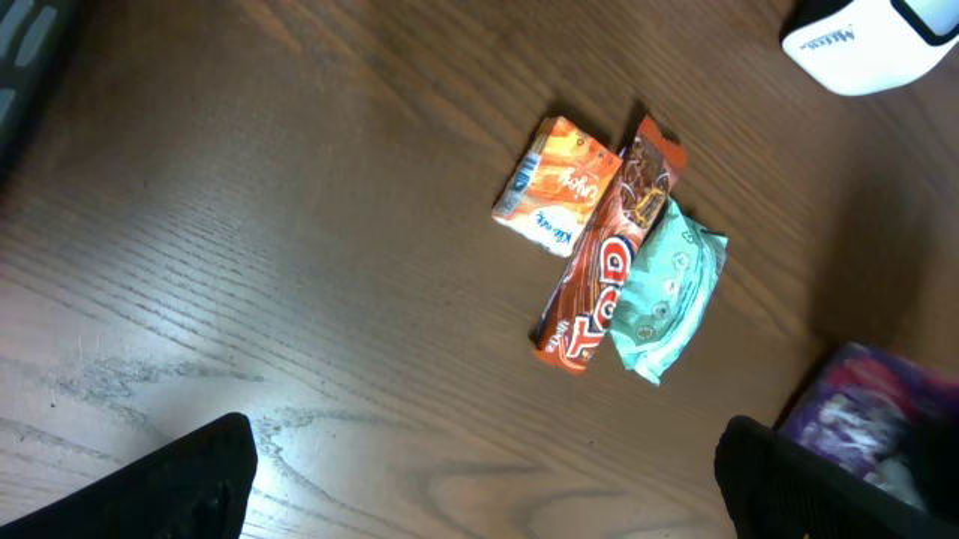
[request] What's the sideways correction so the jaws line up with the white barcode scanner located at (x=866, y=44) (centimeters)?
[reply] 24.8 centimetres right
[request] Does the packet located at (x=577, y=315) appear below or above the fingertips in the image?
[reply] above
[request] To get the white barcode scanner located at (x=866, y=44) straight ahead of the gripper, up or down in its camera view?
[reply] up
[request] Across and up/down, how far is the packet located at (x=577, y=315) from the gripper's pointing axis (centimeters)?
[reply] 6.5 centimetres right, then 10.1 centimetres down
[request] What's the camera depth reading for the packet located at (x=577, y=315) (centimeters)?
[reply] 33.3 centimetres
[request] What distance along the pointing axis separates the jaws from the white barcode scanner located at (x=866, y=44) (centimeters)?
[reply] 27.3 centimetres
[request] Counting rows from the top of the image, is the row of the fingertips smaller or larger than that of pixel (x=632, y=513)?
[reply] smaller
